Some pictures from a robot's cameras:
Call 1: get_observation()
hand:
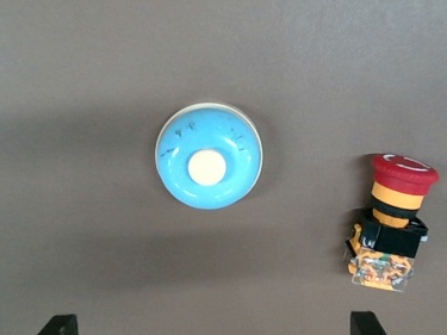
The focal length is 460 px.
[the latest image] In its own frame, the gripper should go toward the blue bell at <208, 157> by 0.01 m left and 0.05 m up.
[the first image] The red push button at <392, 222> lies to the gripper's right.
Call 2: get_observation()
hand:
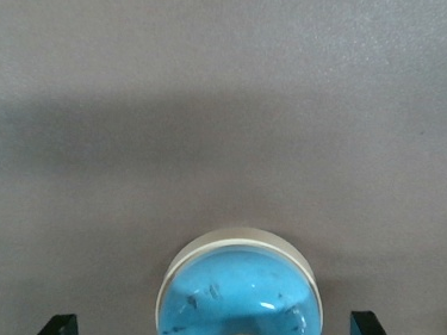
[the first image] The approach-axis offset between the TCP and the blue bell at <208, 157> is 0.09 m.
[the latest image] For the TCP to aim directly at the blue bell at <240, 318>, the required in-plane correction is 0.01 m right and 0.01 m up.
